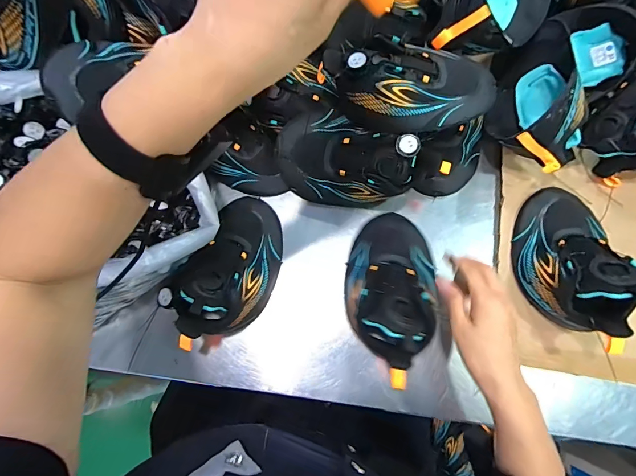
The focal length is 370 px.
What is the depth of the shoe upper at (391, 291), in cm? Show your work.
Endpoints: (394, 212), (394, 388)
True span ≈ 21.2 cm
Span in the image = 388 − 212 = 176 px
Depth = focal length × true span / span in the image = 370 × 21.2 / 176 = 44.6 cm
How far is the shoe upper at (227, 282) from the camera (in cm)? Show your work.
Endpoints: (279, 220), (180, 346)
True span ≈ 19.7 cm
Span in the image = √((279 − 180)² + (346 − 220)²) = 160 px
Depth = focal length × true span / span in the image = 370 × 19.7 / 160 = 45.6 cm
